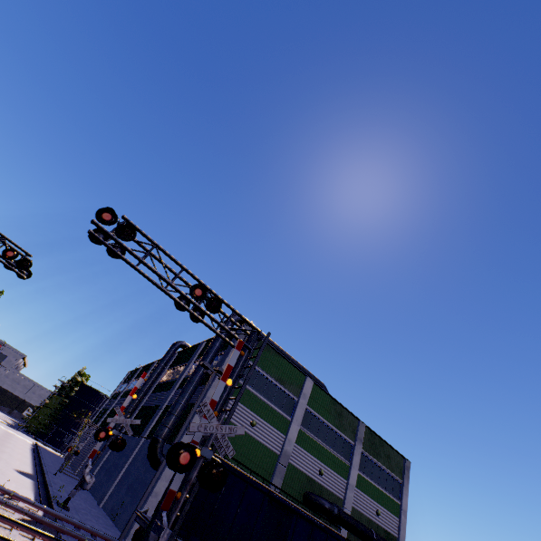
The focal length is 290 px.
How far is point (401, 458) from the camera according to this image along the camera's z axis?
3118cm

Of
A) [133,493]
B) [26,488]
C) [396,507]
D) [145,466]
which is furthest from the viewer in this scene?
[396,507]

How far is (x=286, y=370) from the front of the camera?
2617 centimetres

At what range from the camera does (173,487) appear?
7.95 meters

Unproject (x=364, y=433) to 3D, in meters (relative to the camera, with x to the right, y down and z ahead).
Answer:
(9.56, 16.88, 29.15)

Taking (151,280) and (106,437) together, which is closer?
(151,280)

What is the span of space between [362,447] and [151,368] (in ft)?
96.4

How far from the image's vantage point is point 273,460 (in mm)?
22242

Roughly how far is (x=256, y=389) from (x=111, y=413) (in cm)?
2990

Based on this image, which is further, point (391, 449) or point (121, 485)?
point (391, 449)

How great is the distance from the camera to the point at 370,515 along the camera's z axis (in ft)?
85.0

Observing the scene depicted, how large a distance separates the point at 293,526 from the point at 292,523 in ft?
0.46

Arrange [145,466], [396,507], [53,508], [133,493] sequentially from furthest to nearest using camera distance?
1. [396,507]
2. [145,466]
3. [133,493]
4. [53,508]

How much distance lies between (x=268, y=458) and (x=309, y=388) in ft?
22.8

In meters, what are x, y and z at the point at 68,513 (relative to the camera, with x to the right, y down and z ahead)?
(-10.30, 12.50, 14.51)

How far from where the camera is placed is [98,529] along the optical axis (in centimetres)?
1460

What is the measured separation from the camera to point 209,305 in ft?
37.1

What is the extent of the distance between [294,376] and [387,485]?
15.3 meters

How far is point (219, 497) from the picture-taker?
14.4m

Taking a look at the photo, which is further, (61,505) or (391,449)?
(391,449)

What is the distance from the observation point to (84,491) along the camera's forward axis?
24.1 meters

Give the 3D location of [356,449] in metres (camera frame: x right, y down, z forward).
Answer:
(8.23, 17.47, 27.45)

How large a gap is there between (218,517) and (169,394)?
14.5m
